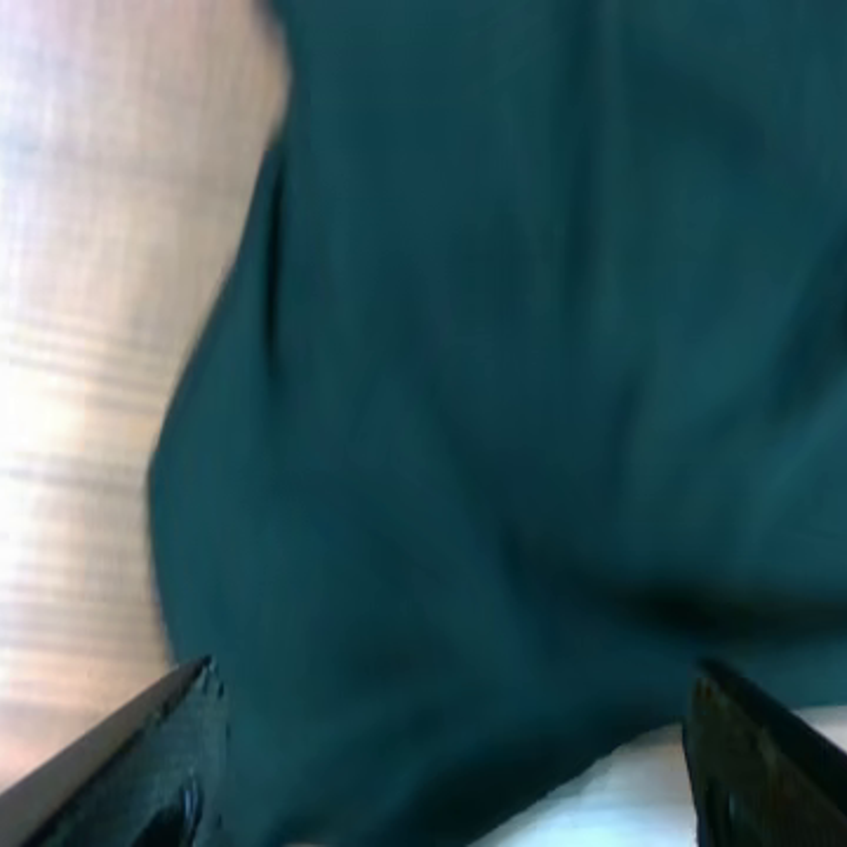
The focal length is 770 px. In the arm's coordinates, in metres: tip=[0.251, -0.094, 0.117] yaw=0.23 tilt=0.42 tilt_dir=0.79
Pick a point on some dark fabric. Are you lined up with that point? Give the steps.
Dark fabric: pixel (704, 361)
Where the gripper would land: (292, 439)
Offset right in the image: about 0.139 m
Offset up in the image: about 0.016 m
Image right, in the arm's axes = (cos(yaw), sin(yaw)) = (cos(0.23), sin(0.23)) = (0.974, 0.228)
Image up, in the arm's axes = (-sin(yaw), cos(yaw)) = (-0.228, 0.974)
Move = offset right * image right + offset up * image up = 0.139 * (0.974, 0.228) + 0.016 * (-0.228, 0.974) = (0.132, 0.047) m
Goal = tip + move = (0.251, -0.094) + (0.132, 0.047) = (0.383, -0.047) m
Distance to move = sqrt(0.132^2 + 0.047^2) = 0.140 m
Lined up (within 0.02 m)? 0.140 >= 0.02, so no
